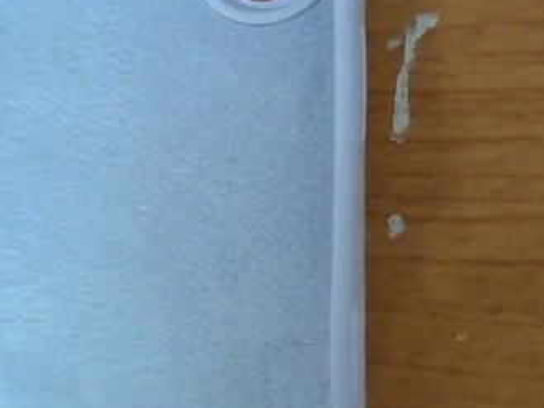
(1) The spot at column 83, row 400 or the spot at column 493, row 187, farther from camera?
Solution: the spot at column 83, row 400
(2) The spot at column 488, row 405 or the spot at column 37, row 2, farther from camera?
Solution: the spot at column 37, row 2
(3) The spot at column 250, row 43 or the spot at column 12, row 400, farther from camera?
Solution: the spot at column 12, row 400
(4) Give me the direct distance from the spot at column 488, row 405 to the spot at column 12, row 400. [millimeters]
Solution: 94 mm
